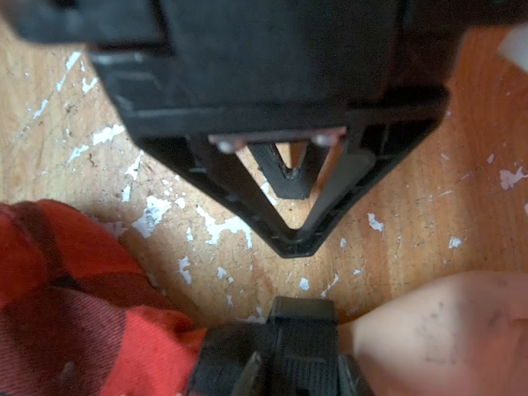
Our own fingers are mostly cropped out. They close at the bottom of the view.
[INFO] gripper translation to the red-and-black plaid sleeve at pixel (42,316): left 105 millimeters / up 3 millimeters / forward 19 millimeters
